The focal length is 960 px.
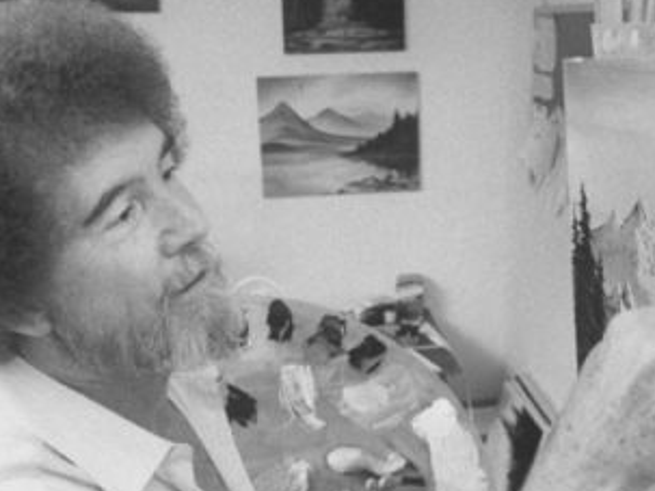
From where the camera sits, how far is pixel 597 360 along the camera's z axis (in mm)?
648

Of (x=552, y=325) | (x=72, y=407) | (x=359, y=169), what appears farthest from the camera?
(x=359, y=169)

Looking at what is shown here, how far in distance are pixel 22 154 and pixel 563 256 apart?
1.79 meters

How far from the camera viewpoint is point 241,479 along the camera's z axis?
1101 mm

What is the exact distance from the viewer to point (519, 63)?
113 inches

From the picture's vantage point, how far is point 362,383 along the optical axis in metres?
2.05

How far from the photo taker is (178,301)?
0.90 m

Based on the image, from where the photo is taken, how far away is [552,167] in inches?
97.5

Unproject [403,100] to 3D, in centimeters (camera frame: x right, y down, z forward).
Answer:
(24, -45, 300)

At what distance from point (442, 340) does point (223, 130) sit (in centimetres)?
93

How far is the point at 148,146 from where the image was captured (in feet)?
2.98

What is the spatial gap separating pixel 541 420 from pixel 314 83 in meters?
1.58

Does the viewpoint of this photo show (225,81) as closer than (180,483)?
No

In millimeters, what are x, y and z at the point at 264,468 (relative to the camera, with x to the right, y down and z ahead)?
(-116, 418, 1805)

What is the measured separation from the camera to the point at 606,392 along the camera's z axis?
63cm

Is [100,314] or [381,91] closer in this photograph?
[100,314]

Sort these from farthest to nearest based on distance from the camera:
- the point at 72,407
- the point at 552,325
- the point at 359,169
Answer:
the point at 359,169
the point at 552,325
the point at 72,407

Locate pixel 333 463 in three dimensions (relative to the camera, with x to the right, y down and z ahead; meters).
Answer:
(0.01, 0.41, 1.81)

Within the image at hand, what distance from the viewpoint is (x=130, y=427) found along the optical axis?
0.87 m

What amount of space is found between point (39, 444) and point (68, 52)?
1.21 ft

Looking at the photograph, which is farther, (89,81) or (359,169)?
(359,169)

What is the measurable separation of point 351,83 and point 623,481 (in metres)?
2.44

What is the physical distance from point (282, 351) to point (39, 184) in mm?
1345
